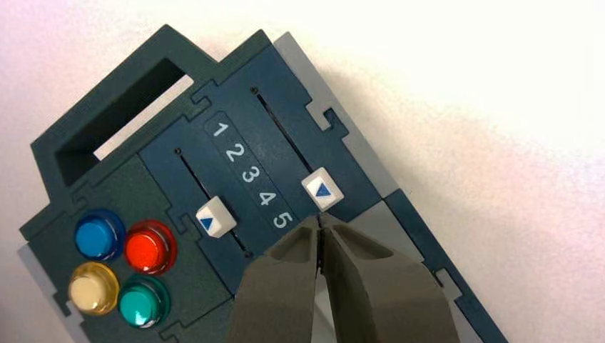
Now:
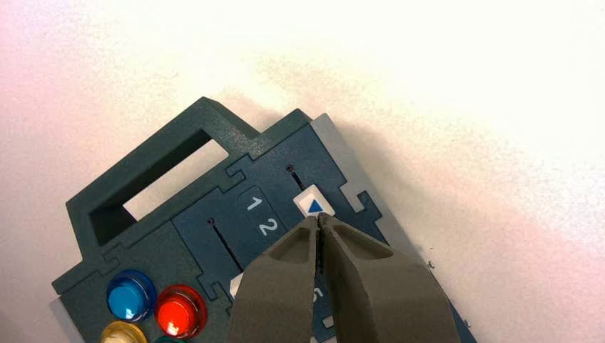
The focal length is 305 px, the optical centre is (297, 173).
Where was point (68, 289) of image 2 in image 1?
[36, 233]
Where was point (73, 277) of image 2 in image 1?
[41, 221]
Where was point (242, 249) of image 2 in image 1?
[210, 179]
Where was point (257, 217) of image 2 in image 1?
[224, 143]
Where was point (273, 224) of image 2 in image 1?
[240, 149]
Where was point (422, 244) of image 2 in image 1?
[402, 184]
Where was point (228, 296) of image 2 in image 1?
[198, 228]
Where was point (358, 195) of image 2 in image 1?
[324, 113]
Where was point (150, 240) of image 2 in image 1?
[117, 176]
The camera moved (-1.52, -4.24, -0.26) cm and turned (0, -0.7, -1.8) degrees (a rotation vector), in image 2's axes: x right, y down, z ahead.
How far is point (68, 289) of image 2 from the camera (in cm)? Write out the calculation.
Same point in image 1: (36, 233)
Lens distortion: small
With the camera's turn undone = (36, 233) rotated by (0, 0.7, 1.8) degrees = (41, 224)
Parallax in y = 224 - 289 = -65 px
Pixels from centre = 224 - 173 = 51 px
Depth = (focal length × move down - pixels from centre × move ahead) / parallax = (305 × (-4.24) - 51 × (-0.26)) / (-65) = (-1293.2 - (-13.26)) / (-65) = -1279.94 / (-65) = 19.7 cm
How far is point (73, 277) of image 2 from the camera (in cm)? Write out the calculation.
Same point in image 1: (41, 221)
Lens distortion: small
With the camera's turn undone = (41, 221) rotated by (0, 0.7, 1.8) degrees = (46, 213)
Parallax in y = 213 - 277 = -64 px
Pixels from centre = 213 - 173 = 40 px
Depth = (focal length × move down - pixels from centre × move ahead) / parallax = (305 × (-4.24) - 40 × (-0.26)) / (-64) = (-1293.2 - (-10.4)) / (-64) = -1282.8 / (-64) = 20.0 cm
